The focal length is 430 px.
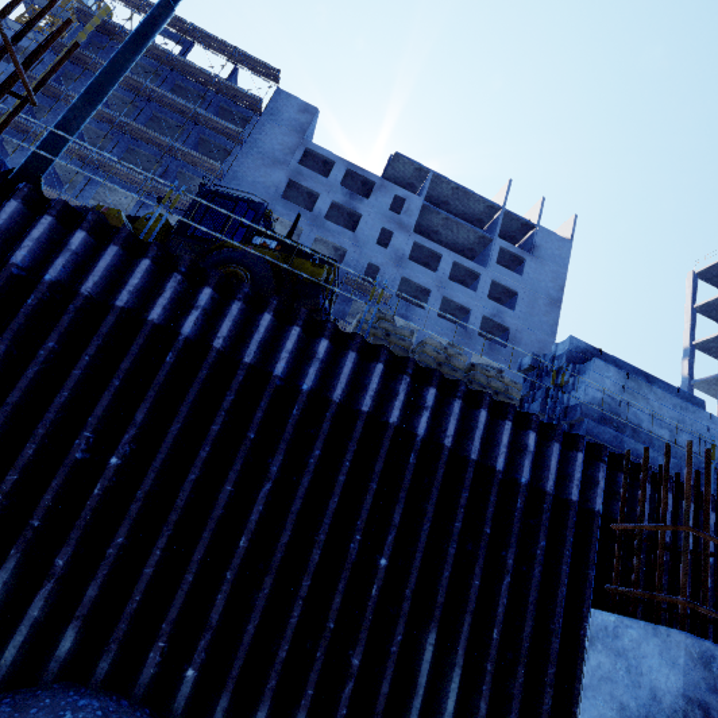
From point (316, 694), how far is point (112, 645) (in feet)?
8.65

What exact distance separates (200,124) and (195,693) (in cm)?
4071

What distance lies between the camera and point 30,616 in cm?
471

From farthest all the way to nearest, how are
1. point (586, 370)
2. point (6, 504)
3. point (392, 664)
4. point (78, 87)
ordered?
1. point (78, 87)
2. point (586, 370)
3. point (392, 664)
4. point (6, 504)

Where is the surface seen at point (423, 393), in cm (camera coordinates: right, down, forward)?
(108, 60, 736)

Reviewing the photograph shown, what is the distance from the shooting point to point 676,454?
947cm

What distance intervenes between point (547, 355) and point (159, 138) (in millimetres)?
34071

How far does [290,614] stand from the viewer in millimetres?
5548

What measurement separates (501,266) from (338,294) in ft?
57.3

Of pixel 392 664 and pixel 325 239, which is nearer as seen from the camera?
pixel 392 664

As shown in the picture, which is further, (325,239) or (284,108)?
(284,108)

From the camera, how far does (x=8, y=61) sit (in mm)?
36537

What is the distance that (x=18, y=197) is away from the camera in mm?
6331

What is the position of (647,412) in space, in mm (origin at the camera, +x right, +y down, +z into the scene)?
(6215, 1178, 9579)

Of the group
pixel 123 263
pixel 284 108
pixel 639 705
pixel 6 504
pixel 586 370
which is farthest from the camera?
pixel 284 108

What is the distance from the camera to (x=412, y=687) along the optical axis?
18.8 feet

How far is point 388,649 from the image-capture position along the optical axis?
5787 millimetres

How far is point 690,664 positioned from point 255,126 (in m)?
43.5

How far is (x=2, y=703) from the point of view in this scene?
420 cm

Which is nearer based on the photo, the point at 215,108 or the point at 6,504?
the point at 6,504

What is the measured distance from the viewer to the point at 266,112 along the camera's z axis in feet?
129

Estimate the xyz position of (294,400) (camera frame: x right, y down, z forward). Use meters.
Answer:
(-1.00, 0.65, 6.60)

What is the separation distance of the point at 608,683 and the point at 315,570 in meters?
4.12
